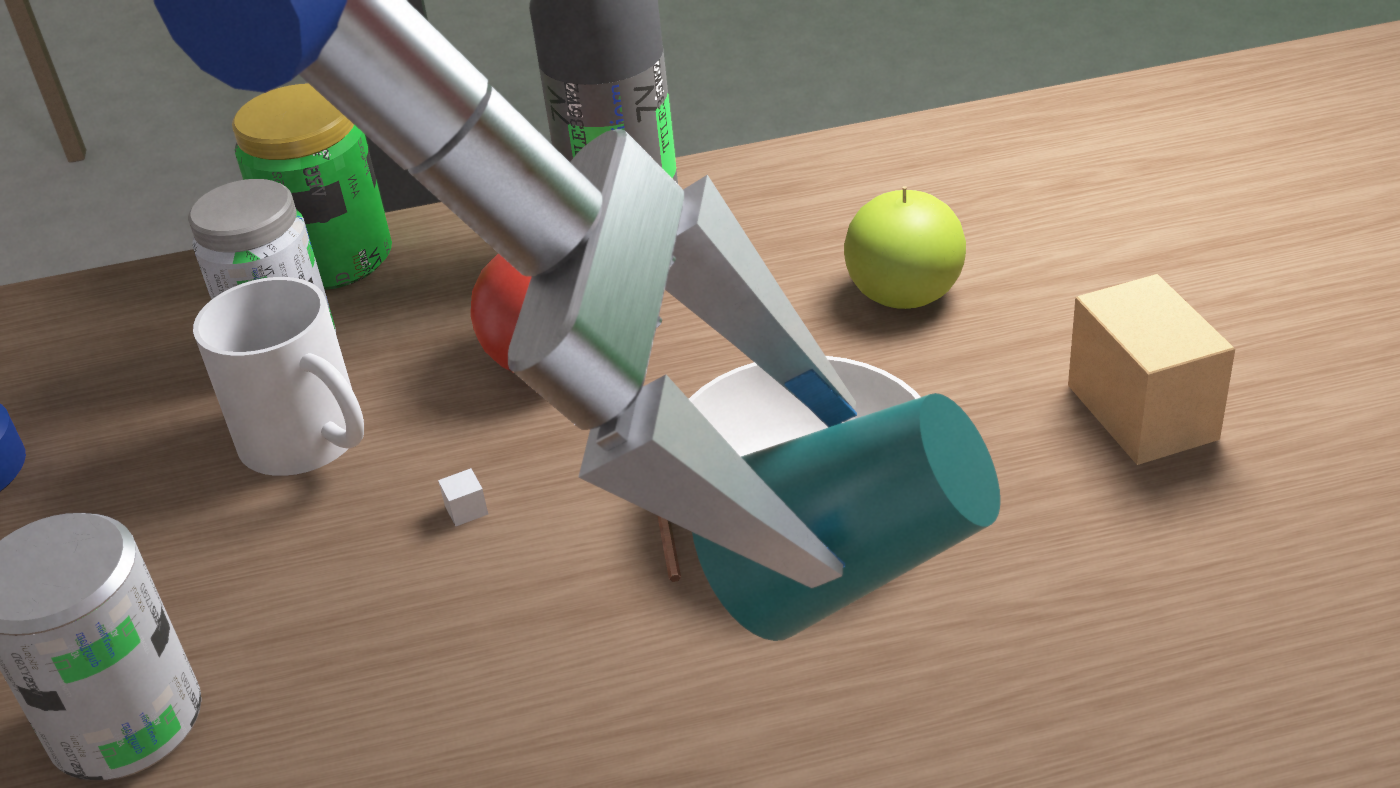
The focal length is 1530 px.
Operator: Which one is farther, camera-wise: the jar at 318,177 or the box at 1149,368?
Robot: Depth comparison of the jar at 318,177 and the box at 1149,368: the farther is the jar.
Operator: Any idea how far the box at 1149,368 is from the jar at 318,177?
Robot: The vector from the box at 1149,368 to the jar at 318,177 has a length of 52.0 cm.
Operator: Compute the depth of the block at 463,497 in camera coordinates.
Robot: The block at 463,497 has a depth from the camera of 82.6 cm.
